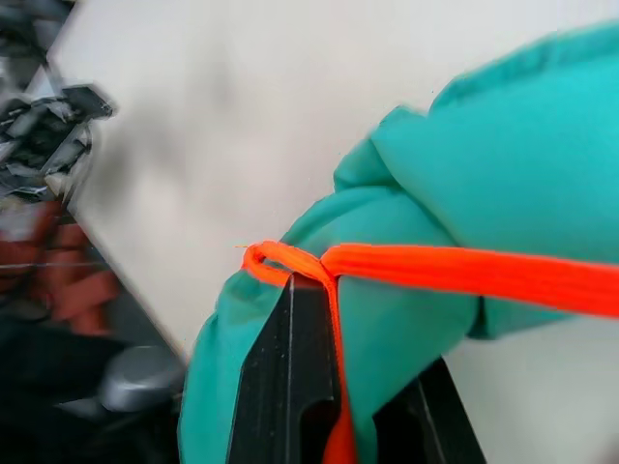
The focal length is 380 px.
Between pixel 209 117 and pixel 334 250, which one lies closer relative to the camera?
pixel 334 250

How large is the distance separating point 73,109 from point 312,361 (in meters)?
0.33

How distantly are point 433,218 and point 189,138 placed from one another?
34.8cm

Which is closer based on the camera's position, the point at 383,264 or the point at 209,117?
the point at 383,264

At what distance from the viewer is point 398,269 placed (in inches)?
2.57

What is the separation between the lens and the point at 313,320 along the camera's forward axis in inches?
2.54

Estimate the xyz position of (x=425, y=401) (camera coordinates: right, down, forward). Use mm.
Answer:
(18, 27, 59)

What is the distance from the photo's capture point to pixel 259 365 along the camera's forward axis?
63mm

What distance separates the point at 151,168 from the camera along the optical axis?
0.40 metres

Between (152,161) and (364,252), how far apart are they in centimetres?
38.5

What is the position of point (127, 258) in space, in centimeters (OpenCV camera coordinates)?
(-19.0, 3.1, 39.5)

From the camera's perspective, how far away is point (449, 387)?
0.197 feet

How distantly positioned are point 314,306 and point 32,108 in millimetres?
337

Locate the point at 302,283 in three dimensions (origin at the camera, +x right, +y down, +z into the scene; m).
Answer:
(-0.001, 0.011, 0.073)

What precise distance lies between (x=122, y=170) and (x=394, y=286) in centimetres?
43.6

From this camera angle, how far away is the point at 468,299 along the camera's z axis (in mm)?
63

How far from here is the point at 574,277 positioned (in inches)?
2.40

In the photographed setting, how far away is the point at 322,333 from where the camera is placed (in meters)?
0.06

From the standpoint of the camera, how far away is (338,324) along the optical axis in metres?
0.07

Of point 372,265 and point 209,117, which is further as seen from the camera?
point 209,117
